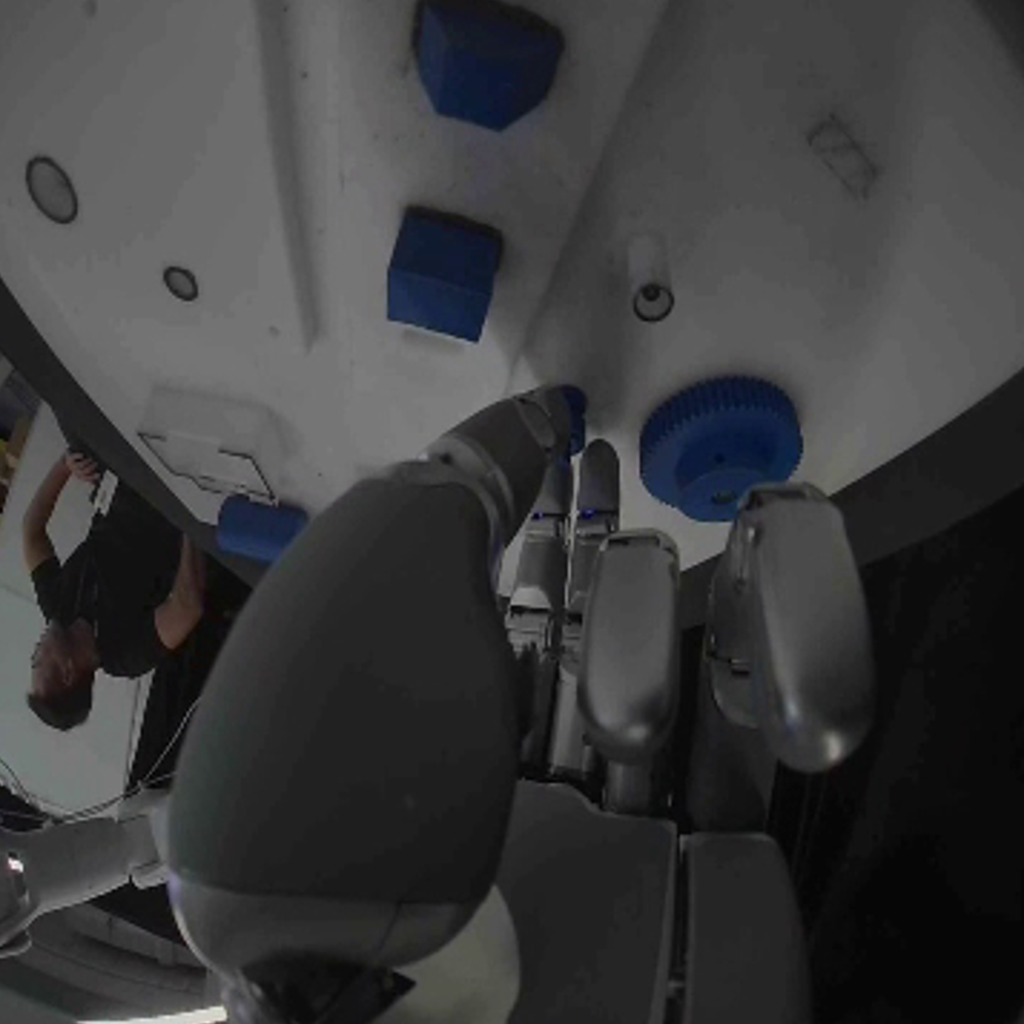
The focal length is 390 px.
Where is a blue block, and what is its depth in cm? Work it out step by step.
Position in the image: (443, 268)
Endpoints: (428, 328), (455, 219)
Size in the image = √((455 − 428)² + (328 − 219)²) = 112 px
Real size ≈ 2.1 cm
Depth = focal length × real size / size in the image = 390 × 2.1 / 112 = 7.3 cm
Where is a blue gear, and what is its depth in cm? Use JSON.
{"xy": [715, 440], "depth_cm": 10.7}
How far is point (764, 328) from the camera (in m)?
0.08
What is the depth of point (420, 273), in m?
0.07
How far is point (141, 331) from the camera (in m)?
0.10
